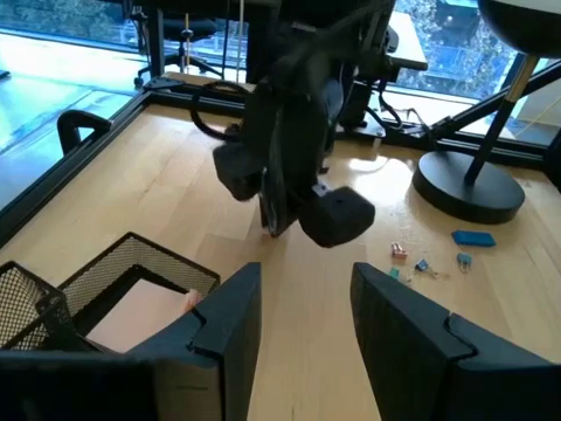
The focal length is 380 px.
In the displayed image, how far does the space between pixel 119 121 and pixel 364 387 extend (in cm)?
51.0

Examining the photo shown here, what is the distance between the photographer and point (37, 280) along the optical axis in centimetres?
23.3

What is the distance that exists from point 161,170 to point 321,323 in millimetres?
304

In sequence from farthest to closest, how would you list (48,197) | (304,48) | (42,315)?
(48,197), (304,48), (42,315)

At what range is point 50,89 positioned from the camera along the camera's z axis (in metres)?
2.55

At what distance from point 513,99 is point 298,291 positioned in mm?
366

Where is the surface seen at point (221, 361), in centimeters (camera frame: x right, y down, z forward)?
(-0.9, 2.4, 5.9)

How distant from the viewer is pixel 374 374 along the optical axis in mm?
87

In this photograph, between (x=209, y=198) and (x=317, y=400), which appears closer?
(x=317, y=400)

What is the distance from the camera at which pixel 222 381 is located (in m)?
0.06

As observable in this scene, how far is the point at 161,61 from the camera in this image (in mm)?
2033

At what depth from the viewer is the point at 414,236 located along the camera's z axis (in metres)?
0.48

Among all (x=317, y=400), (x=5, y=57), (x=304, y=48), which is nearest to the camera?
(x=304, y=48)

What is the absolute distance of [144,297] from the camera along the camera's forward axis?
0.34 metres

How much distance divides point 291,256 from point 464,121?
0.41m

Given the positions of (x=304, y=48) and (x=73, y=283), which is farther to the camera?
(x=73, y=283)

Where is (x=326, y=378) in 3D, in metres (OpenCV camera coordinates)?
(0.038, 0.138, 0.311)

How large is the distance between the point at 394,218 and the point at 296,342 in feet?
0.79

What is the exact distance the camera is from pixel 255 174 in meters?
0.34

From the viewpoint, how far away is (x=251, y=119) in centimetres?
29.5

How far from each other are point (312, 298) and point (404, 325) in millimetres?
311

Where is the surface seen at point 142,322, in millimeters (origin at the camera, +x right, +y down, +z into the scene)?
(-119, 95, 316)

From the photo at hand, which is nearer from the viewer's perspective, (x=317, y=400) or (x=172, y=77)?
(x=317, y=400)
